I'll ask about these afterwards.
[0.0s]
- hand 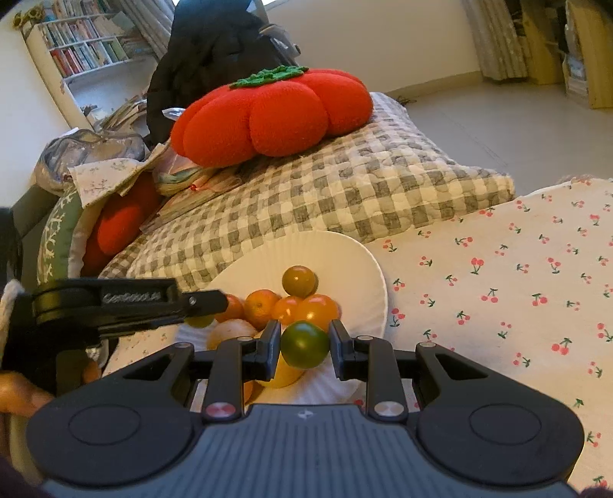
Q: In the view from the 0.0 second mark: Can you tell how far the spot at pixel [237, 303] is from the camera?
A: 261 millimetres.
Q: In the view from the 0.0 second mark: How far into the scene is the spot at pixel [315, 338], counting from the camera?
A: 131 millimetres.
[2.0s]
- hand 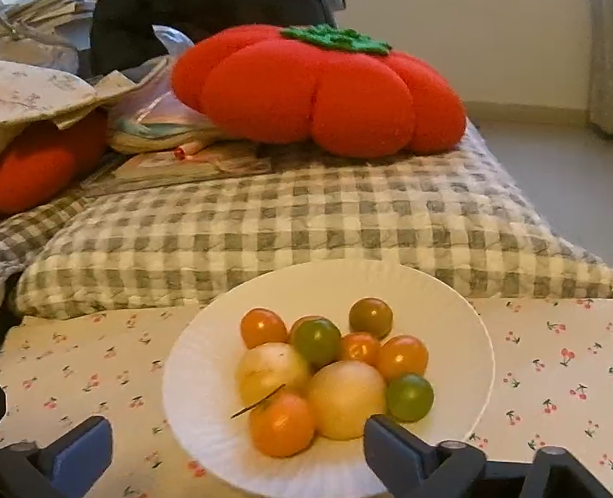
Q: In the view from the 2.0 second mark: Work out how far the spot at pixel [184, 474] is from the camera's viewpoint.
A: 258 millimetres.
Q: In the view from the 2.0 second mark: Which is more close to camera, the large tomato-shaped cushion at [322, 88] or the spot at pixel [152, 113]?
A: The large tomato-shaped cushion at [322, 88].
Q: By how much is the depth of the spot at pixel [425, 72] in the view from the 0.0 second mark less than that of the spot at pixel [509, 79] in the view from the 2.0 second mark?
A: 390 millimetres.
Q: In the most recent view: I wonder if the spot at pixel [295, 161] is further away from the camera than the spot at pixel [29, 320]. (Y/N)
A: Y.
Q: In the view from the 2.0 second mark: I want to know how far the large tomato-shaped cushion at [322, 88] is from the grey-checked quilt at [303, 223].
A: 152 millimetres.
